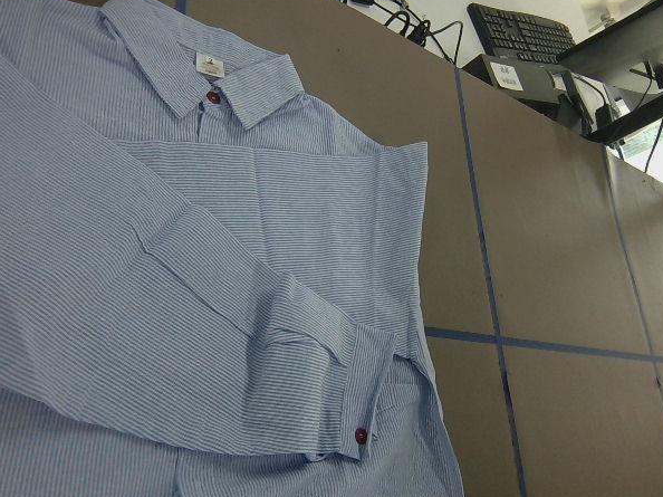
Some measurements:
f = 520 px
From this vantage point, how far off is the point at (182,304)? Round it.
~39 centimetres
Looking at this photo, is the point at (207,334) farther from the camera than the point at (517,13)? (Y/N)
N
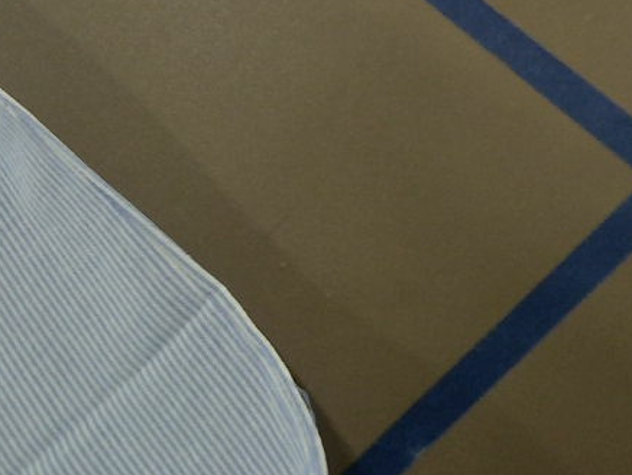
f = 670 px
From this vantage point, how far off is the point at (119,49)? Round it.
~21 centimetres
